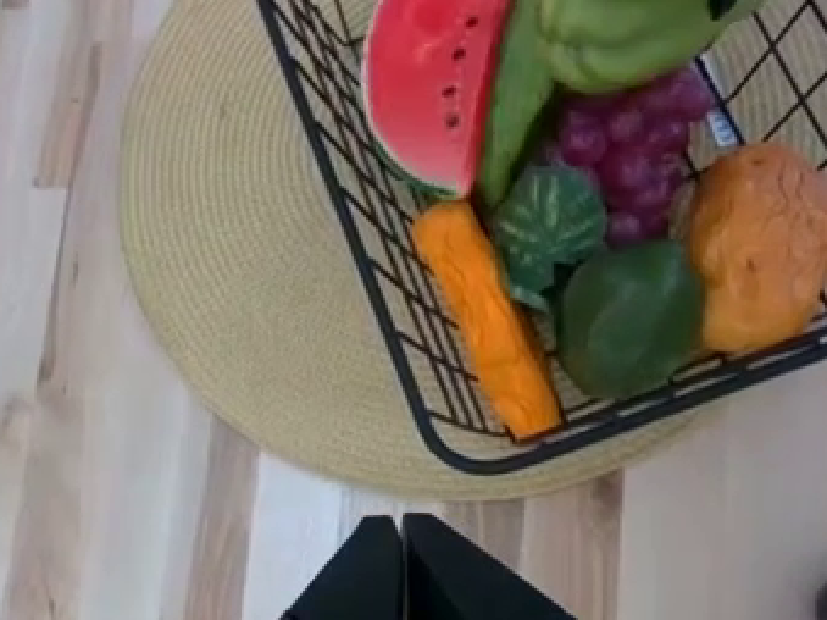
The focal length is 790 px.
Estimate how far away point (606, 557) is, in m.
0.361
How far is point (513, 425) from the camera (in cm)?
36.0
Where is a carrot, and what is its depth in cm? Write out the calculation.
Position in the image: (484, 320)
Opposite edges: (459, 332), (517, 306)
Size in the image = sqrt((517 - 459)^2 + (332 - 306)^2) = 64 px
Physical size ≈ 2.8 cm
Depth = focal length * physical size / size in the image = 790 * 2.8 / 64 = 34.6 cm
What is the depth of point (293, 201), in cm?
41.9
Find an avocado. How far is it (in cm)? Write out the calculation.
Position in the image: (625, 320)
Opposite edges: (629, 245), (629, 396)
Size in the image = 396 - 245 = 151 px
Physical size ≈ 6.3 cm
Depth = focal length * physical size / size in the image = 790 * 6.3 / 151 = 33.0 cm
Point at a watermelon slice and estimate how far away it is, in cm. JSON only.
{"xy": [425, 76], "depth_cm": 36.1}
